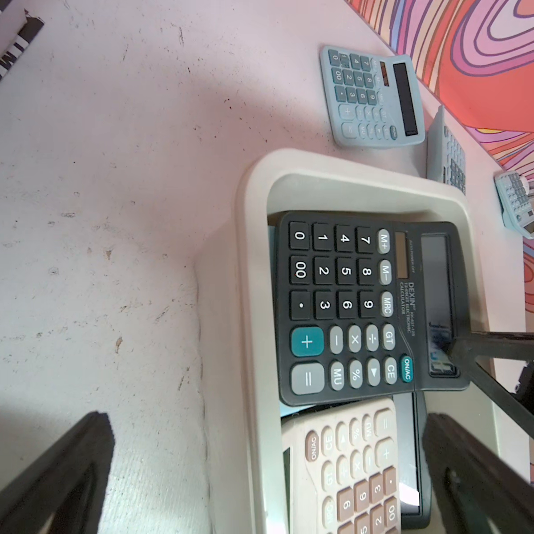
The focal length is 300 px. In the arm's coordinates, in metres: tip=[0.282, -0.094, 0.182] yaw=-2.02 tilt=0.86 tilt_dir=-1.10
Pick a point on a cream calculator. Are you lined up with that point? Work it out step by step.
Cream calculator: pixel (344, 466)
Spot straight below the gripper: (159, 366)
Gap right in the image ≈ 0.110 m
Gap up in the image ≈ -0.064 m
Image right, in the arm's axes = (cos(yaw), sin(yaw)) = (cos(-2.02), sin(-2.02)) = (-0.434, -0.901)
Image up, in the arm's axes = (-sin(yaw), cos(yaw)) = (0.901, -0.434)
Move = gap right × image right + gap up × image up = 0.110 × (-0.434, -0.901) + (-0.064) × (0.901, -0.434) = (-0.105, -0.071) m
Goal = tip + move = (0.282, -0.094) + (-0.105, -0.071) = (0.177, -0.165) m
Distance to move = √((-0.105)² + (-0.071)²) = 0.127 m
Lined up (within 0.02 m)? 0.127 ≥ 0.02, so no
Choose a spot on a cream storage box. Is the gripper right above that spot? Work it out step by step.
Cream storage box: pixel (251, 231)
Spot straight below the gripper: (159, 366)
Gap right in the image ≈ 0.012 m
Gap up in the image ≈ 0.074 m
Image right, in the arm's axes = (cos(yaw), sin(yaw)) = (cos(-2.02), sin(-2.02)) = (-0.434, -0.901)
Image up, in the arm's axes = (-sin(yaw), cos(yaw)) = (0.901, -0.434)
Move = gap right × image right + gap up × image up = 0.012 × (-0.434, -0.901) + 0.074 × (0.901, -0.434) = (0.061, -0.043) m
Goal = tip + move = (0.282, -0.094) + (0.061, -0.043) = (0.343, -0.137) m
Distance to move = √(0.061² + (-0.043)²) = 0.075 m
Lined up (within 0.02 m)? 0.075 ≥ 0.02, so no
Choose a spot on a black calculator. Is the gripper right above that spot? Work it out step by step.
Black calculator: pixel (363, 305)
Spot straight below the gripper: (159, 366)
Gap right in the image ≈ 0.112 m
Gap up in the image ≈ 0.042 m
Image right, in the arm's axes = (cos(yaw), sin(yaw)) = (cos(-2.02), sin(-2.02)) = (-0.434, -0.901)
Image up, in the arm's axes = (-sin(yaw), cos(yaw)) = (0.901, -0.434)
Move = gap right × image right + gap up × image up = 0.112 × (-0.434, -0.901) + 0.042 × (0.901, -0.434) = (-0.011, -0.119) m
Goal = tip + move = (0.282, -0.094) + (-0.011, -0.119) = (0.271, -0.213) m
Distance to move = √((-0.011)² + (-0.119)²) = 0.120 m
Lined up (within 0.02 m)? 0.120 ≥ 0.02, so no
